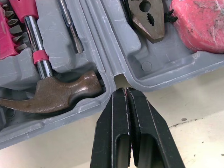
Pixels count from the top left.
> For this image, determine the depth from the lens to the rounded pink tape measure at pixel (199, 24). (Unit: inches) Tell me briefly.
That's 3.7 inches.
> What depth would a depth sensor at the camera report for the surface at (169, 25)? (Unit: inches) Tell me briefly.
Close to 4.2 inches.
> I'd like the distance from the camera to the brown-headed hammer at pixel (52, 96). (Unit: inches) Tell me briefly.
3.9 inches from the camera.
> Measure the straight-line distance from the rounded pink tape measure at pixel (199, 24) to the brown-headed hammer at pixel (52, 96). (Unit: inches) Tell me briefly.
Somewhere around 4.6 inches.
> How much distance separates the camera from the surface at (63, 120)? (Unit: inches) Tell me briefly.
Its depth is about 3.9 inches.
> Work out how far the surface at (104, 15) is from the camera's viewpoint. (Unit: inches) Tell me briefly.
4.0 inches from the camera.
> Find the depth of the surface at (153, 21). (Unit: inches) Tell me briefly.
Looks like 3.9 inches.
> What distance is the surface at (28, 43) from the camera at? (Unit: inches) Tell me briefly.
4.3 inches, roughly.
